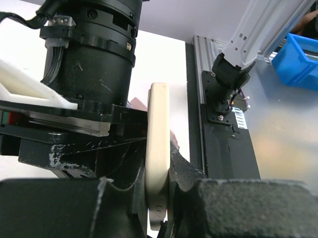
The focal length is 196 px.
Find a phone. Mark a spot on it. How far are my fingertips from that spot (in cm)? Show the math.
Where the fingertips would meet: at (157, 144), depth ≈ 14.9 cm
Phone: at (159, 149), depth ≈ 9.7 cm
Forward = object depth - fingertip depth = 9.7 - 14.9 = -5.2 cm
Right of the fingertips ≈ 0.1 cm
Down from the fingertips ≈ -0.4 cm
Total distance = √(forward² + right² + down²) = √((-5.2)² + 0.1² + (-0.4)²) = 5.2 cm
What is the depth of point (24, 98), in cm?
8.8
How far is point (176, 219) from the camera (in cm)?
6.1
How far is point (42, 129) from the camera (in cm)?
8.9
